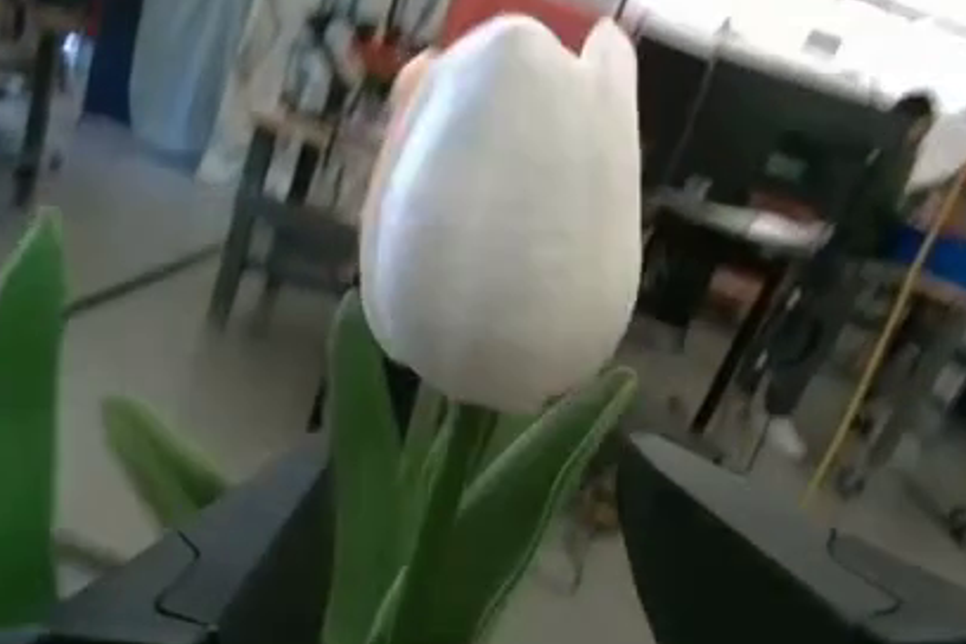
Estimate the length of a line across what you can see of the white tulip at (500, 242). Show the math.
Physical size ≈ 5.5 cm
Endpoints: (500, 17), (500, 408)
Size in the image = 408 - 17 = 391 px
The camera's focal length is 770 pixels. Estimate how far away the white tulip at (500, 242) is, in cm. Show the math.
Depth = focal length × physical size / size in the image = 770 × 5.5 / 391 = 10.8 cm
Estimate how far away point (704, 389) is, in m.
3.797
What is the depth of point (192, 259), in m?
3.413
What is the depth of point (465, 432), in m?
0.119
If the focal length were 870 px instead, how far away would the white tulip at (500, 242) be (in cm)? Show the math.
Depth = focal length × physical size / size in the image = 870 × 5.5 / 391 = 12.2 cm
